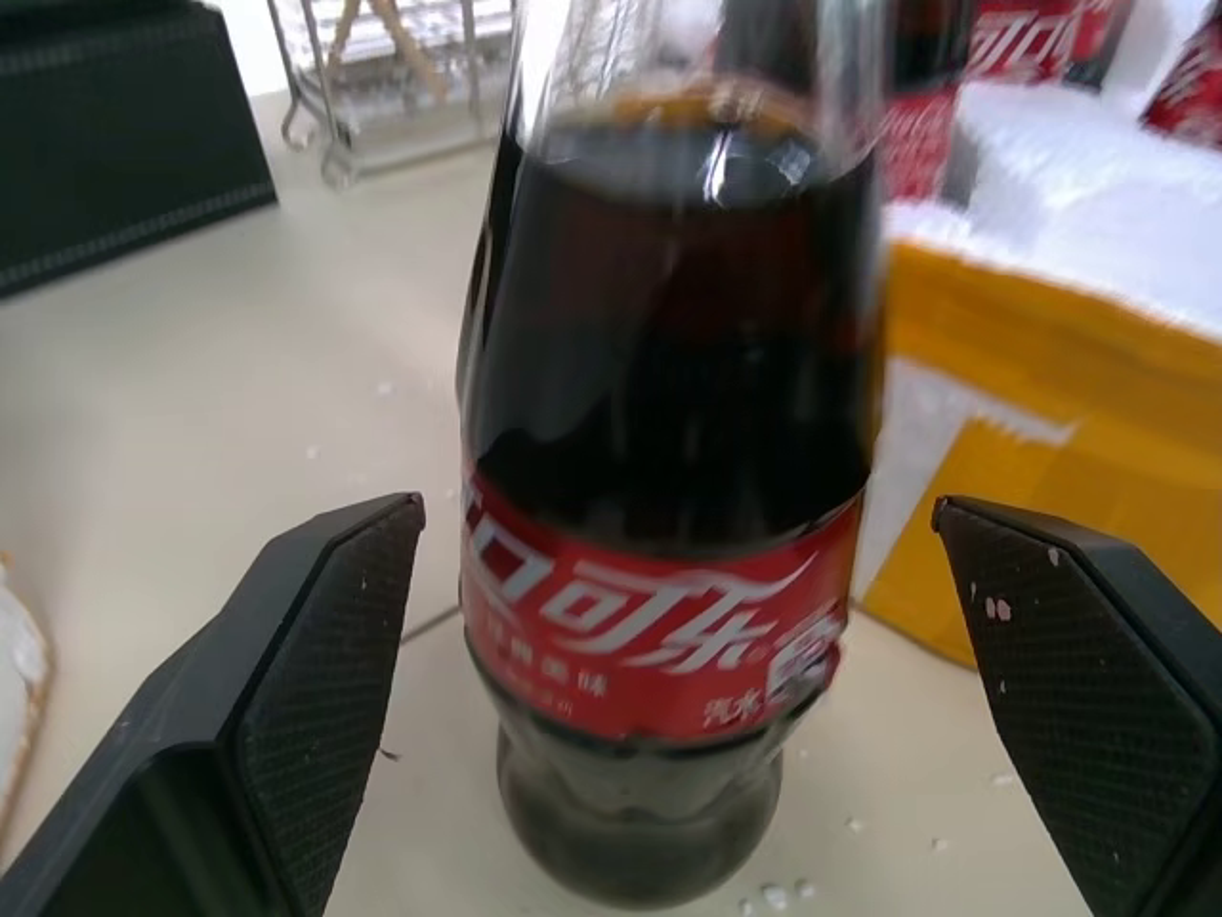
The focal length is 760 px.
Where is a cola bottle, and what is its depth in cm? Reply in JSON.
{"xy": [673, 352], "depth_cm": 7.5}
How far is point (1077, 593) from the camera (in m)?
0.07
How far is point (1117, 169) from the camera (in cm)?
16.6
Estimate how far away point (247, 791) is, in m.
0.06
